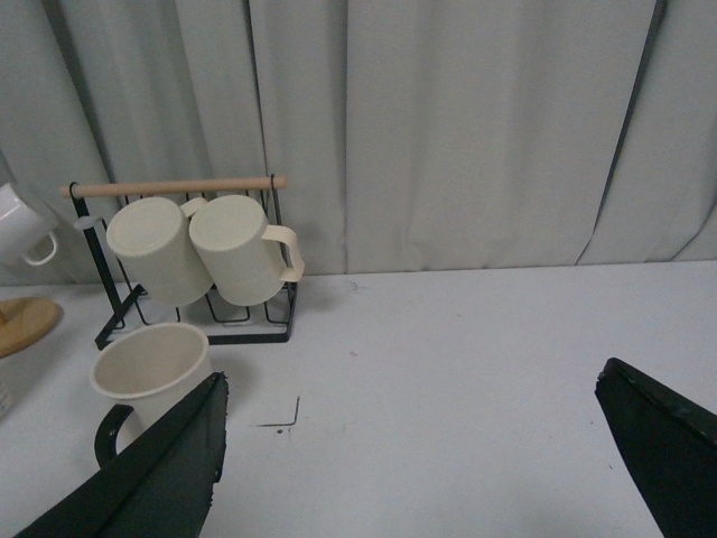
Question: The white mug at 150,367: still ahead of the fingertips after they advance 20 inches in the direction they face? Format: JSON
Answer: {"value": false}

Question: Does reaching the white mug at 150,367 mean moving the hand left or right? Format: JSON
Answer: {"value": "left"}

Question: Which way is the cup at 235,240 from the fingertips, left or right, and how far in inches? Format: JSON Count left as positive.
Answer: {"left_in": 5.0}

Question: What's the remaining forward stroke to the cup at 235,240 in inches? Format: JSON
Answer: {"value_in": 12.1}

